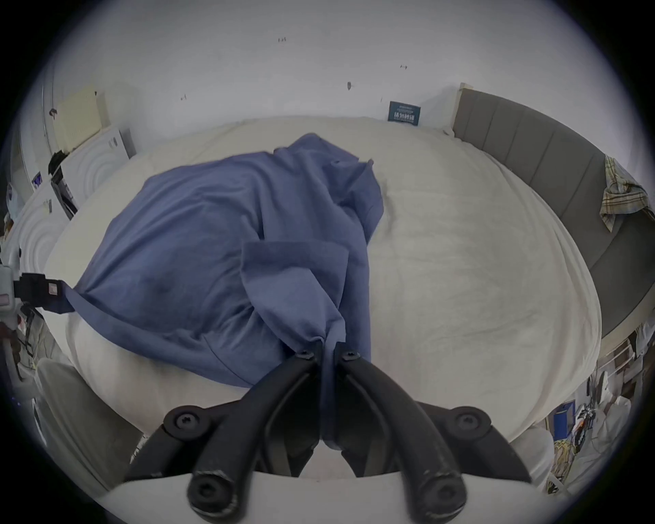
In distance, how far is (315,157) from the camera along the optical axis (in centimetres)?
33.0

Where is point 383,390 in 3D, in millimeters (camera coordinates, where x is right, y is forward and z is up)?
(22, 63, -50)

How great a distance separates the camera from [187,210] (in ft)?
0.885

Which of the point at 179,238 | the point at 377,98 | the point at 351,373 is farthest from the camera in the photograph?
the point at 377,98

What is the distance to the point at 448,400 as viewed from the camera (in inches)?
5.09

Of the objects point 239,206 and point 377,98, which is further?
point 377,98

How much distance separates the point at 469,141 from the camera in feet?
1.998

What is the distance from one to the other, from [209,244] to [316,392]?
233 millimetres

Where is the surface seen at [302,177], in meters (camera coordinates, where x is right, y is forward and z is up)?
(-0.042, 0.306, 0.143)

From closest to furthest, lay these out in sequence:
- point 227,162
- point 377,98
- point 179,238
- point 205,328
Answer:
point 205,328 < point 179,238 < point 227,162 < point 377,98

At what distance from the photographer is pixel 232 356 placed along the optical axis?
0.138 m

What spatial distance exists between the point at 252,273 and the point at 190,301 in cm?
10.2

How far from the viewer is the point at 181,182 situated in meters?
0.345

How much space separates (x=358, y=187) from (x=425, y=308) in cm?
18.4

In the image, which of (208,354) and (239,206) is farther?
(239,206)

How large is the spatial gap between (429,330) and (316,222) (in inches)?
7.13

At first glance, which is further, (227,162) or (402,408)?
(227,162)

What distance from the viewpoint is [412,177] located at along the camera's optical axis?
1.148 feet

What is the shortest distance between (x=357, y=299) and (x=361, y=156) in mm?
369

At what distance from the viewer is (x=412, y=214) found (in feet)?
0.914

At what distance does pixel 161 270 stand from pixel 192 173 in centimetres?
30.0

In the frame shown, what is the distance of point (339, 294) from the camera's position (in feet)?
0.545

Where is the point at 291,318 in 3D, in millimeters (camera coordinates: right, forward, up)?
(-25, 128, -38)
